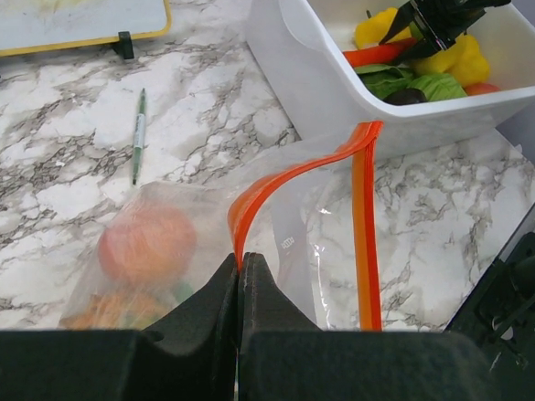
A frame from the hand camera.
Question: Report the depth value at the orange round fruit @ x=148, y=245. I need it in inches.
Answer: 14.8in

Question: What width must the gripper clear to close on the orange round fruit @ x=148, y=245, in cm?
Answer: 9.0cm

